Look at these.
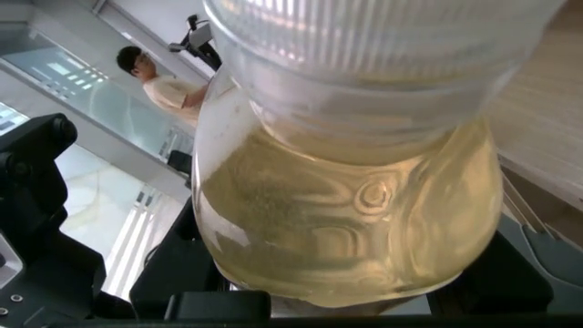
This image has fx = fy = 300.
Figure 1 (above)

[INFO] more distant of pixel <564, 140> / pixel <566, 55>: pixel <566, 55>
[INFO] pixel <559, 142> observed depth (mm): 447
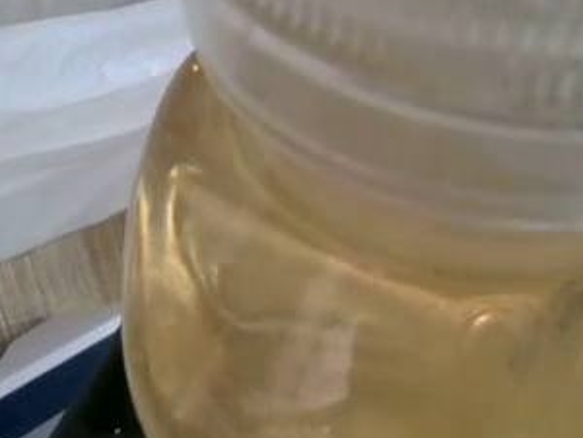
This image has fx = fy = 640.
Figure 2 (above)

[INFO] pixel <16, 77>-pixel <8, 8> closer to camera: pixel <16, 77>
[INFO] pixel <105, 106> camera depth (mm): 162
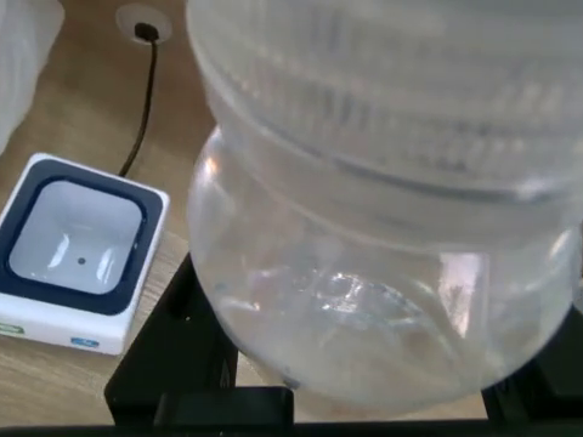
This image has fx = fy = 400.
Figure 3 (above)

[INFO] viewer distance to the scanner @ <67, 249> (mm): 282
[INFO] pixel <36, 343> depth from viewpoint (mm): 292
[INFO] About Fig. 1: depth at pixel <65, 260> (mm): 255
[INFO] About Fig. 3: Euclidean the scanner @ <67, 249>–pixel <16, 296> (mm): 41
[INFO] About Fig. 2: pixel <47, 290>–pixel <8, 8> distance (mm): 108
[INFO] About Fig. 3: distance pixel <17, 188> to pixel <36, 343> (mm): 111
